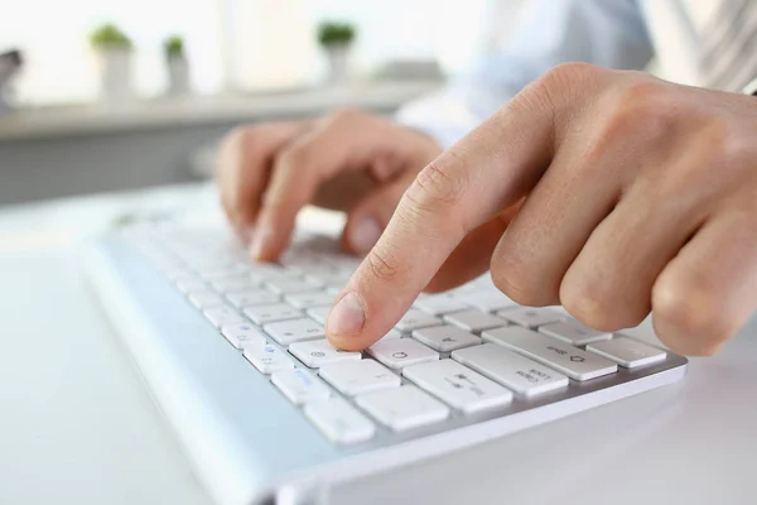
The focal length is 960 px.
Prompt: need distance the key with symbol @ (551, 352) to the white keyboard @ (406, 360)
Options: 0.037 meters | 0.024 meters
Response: 0.037 meters

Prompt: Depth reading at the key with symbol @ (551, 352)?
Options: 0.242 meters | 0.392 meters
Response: 0.242 meters

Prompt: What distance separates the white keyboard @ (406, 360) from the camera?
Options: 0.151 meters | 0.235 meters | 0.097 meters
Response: 0.235 meters

